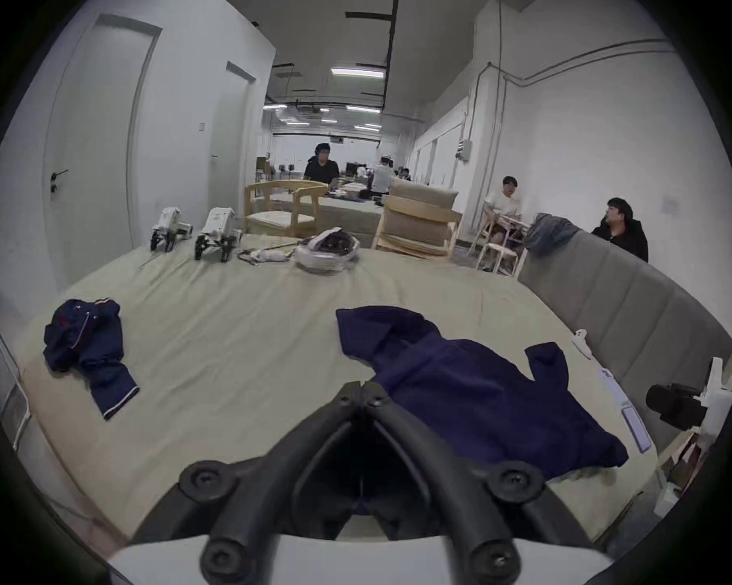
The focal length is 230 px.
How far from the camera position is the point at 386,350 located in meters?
0.43

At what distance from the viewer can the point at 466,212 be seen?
338.4 cm

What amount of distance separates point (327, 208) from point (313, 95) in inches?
298.00

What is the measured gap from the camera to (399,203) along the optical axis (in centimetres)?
128.5

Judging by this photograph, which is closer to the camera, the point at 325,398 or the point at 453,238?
the point at 325,398

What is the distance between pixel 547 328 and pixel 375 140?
25.729 feet

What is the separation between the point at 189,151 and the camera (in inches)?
63.16

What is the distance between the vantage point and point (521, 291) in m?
0.93

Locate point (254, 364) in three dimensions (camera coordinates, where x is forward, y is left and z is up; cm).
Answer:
(36.0, 19.7, -12.8)

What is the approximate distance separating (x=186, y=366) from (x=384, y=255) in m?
0.86

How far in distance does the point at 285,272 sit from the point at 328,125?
7964 mm

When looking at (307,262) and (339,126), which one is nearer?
(307,262)

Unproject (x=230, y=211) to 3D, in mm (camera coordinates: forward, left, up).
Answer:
(717, 503, 301)

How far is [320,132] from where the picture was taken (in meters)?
6.40

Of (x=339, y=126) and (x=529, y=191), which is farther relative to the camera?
(x=339, y=126)

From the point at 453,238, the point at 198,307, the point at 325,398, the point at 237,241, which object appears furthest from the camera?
the point at 453,238

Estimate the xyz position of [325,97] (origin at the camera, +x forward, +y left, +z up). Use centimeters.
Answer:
(598.6, 141.0, 685.0)

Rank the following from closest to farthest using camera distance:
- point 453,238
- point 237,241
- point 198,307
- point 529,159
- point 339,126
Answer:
point 198,307 → point 237,241 → point 453,238 → point 529,159 → point 339,126

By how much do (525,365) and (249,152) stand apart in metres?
3.96

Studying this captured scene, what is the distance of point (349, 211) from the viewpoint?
1961 mm

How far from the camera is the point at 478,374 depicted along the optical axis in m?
0.37

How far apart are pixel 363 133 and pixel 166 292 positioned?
26.157 feet

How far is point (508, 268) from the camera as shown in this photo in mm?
2760
